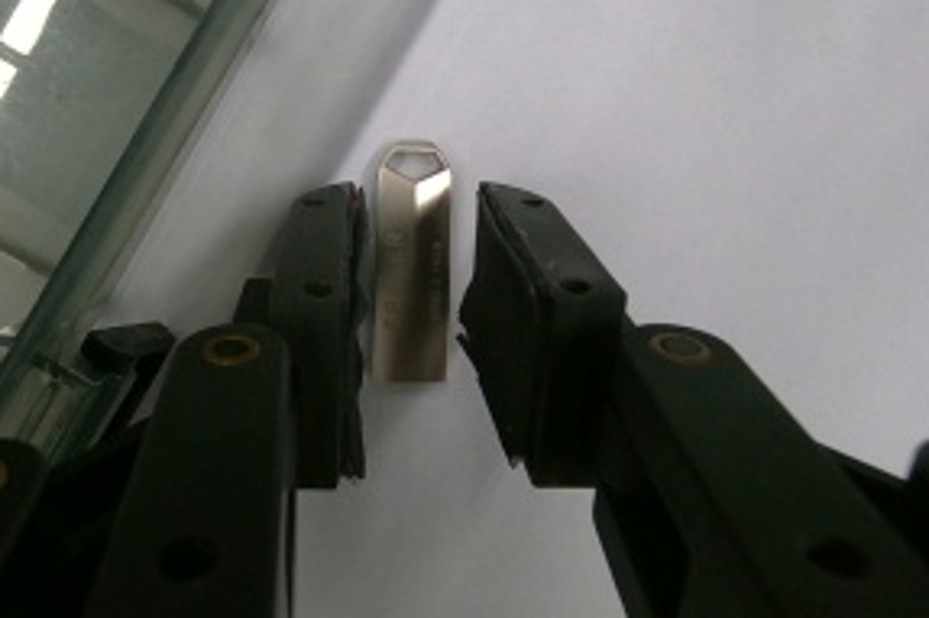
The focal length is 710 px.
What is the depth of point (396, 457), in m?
0.119
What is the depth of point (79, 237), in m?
0.073
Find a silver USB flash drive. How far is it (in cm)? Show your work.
Location: (415, 266)
Edges: (412, 143), (412, 380)
Size in the image = 380 - 143 = 237 px
Real size ≈ 3.7 cm
Depth = focal length * real size / size in the image = 710 * 3.7 / 237 = 11.1 cm
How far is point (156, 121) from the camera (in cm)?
7.3
